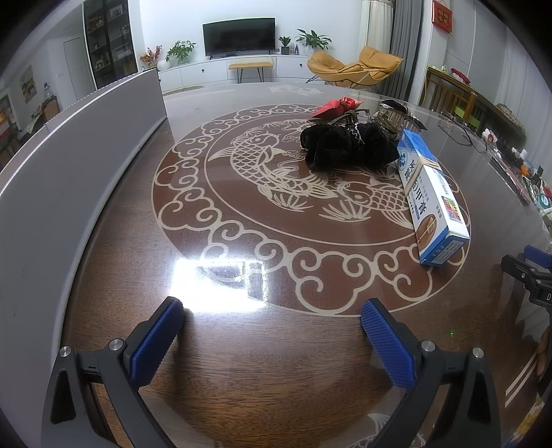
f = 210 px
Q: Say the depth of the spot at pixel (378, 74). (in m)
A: 1.356m
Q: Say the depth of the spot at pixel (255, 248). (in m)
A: 0.148m
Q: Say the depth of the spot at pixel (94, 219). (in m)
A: 0.160m
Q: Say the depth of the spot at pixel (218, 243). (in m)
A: 0.151m
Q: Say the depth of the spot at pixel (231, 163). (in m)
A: 0.207m
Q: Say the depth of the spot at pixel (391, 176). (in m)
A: 0.200m
